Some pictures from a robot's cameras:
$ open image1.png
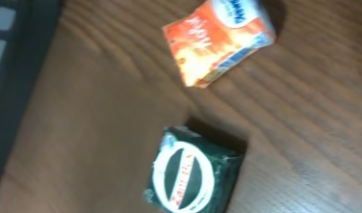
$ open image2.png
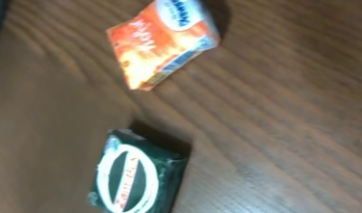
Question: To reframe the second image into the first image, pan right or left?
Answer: left

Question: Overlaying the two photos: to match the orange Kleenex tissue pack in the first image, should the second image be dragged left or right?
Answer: right

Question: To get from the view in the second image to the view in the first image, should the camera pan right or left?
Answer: left

